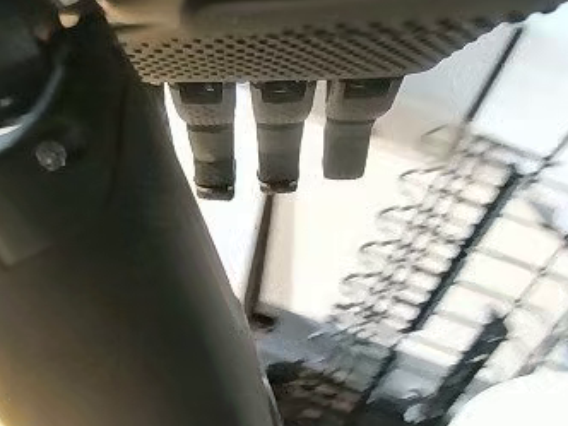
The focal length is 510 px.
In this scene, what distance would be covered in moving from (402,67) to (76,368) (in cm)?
6.7

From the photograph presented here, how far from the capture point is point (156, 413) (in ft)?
0.229

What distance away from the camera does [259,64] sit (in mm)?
87

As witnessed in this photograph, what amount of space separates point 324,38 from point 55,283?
48 mm

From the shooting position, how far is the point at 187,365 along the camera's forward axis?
0.229 ft

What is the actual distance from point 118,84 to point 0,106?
12 millimetres

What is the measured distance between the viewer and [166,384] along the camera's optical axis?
6.9cm

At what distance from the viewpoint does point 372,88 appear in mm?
122

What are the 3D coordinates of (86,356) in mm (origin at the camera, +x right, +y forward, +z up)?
(-25, 63, -19)

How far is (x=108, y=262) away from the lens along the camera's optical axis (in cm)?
5.9

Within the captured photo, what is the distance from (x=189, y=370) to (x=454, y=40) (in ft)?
0.191

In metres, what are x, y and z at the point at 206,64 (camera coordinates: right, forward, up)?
(-0.012, 0.082, 0.022)

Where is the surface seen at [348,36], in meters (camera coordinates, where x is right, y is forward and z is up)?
(0.008, 0.075, 0.023)

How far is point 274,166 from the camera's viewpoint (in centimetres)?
16.8

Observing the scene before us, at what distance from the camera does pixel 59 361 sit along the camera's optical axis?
0.063 meters

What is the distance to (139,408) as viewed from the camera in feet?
0.225
